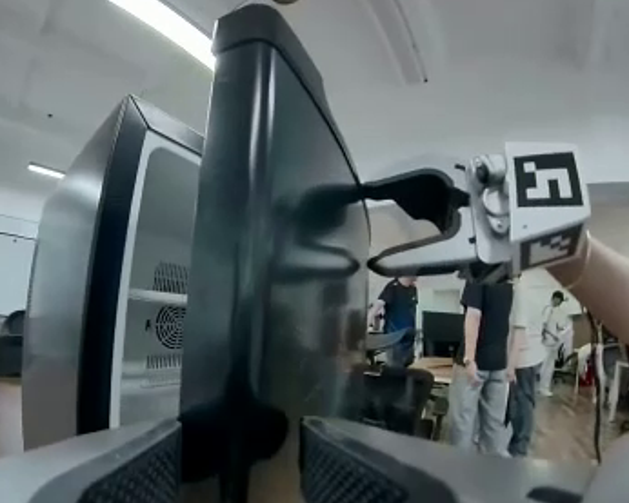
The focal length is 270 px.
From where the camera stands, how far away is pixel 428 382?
113.7 cm

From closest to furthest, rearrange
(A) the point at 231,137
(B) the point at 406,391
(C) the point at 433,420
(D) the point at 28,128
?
1. (A) the point at 231,137
2. (B) the point at 406,391
3. (C) the point at 433,420
4. (D) the point at 28,128

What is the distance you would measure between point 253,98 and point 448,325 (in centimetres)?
250.7

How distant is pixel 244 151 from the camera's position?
107mm

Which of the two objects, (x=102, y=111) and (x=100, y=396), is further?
(x=102, y=111)

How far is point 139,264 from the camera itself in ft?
1.107

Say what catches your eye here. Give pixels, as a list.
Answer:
- fridge door (262,273)

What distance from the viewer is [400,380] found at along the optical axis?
120.5 cm

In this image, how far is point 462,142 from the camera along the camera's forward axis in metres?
2.419

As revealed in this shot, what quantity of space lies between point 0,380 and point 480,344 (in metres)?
2.532

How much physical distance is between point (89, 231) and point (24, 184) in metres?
5.264

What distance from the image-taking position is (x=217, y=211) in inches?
3.99

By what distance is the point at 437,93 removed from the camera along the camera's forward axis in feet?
8.517

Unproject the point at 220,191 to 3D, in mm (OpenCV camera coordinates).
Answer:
(-36, -24, 103)

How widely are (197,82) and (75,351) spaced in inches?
144.71

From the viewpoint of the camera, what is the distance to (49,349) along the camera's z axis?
0.151m

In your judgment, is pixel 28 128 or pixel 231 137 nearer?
pixel 231 137

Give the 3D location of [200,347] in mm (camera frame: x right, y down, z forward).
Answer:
(-41, 36, 92)
